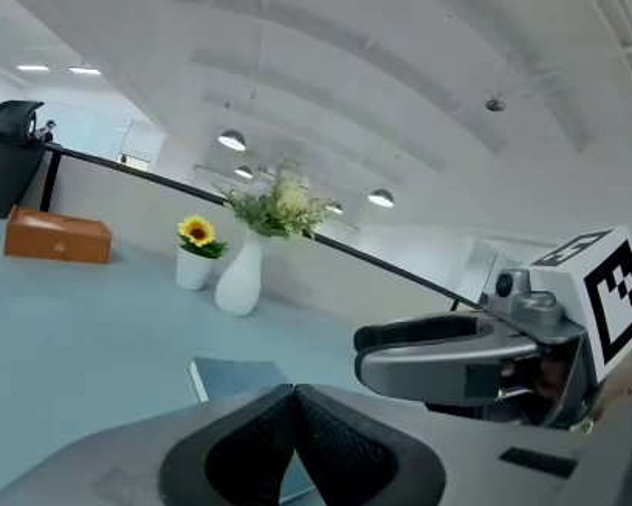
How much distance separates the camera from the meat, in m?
can't see any meat

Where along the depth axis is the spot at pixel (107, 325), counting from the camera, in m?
0.26 meters

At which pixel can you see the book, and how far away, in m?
(239, 378), 0.29 meters

